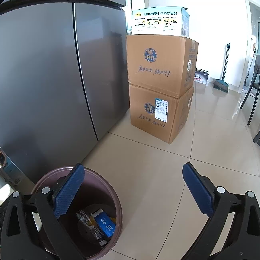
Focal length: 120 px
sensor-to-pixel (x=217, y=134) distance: 789 mm
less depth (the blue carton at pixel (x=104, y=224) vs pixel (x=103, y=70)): The blue carton at pixel (x=104, y=224)
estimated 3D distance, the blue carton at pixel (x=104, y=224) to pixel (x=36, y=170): 332 mm
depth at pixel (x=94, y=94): 572 mm
